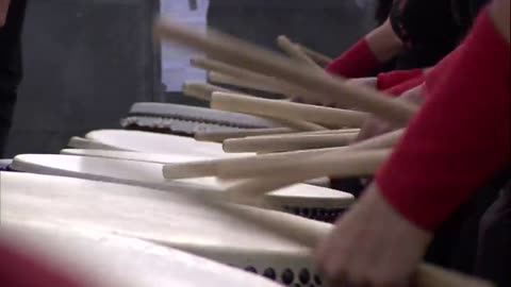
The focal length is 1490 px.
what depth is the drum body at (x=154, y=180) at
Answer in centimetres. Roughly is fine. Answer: I'd estimate 222 centimetres.
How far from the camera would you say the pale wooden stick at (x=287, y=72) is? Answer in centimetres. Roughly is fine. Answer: 153 centimetres or so.
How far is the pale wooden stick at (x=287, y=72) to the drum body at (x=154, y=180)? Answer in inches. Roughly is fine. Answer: Around 28 inches, point to point.
